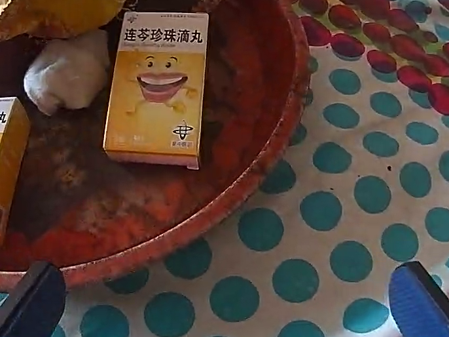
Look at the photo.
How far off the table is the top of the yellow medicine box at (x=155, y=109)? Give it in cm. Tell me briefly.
Its top is 5.3 centimetres up.
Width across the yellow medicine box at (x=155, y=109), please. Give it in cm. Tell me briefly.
It measures about 5.1 centimetres.
